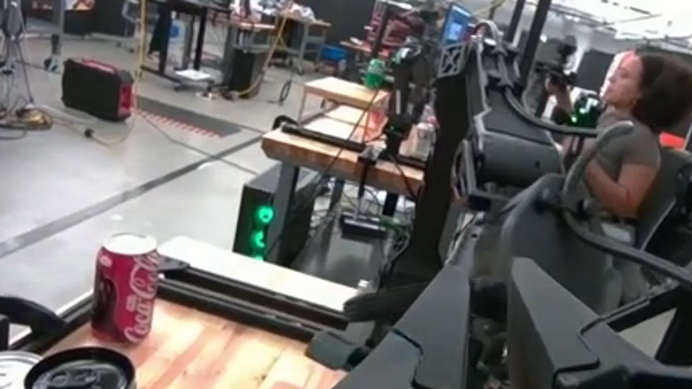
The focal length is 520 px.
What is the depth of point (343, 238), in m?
2.94
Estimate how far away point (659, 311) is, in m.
0.67
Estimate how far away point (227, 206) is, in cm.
325.8
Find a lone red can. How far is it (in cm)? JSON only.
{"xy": [124, 288], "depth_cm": 59.1}
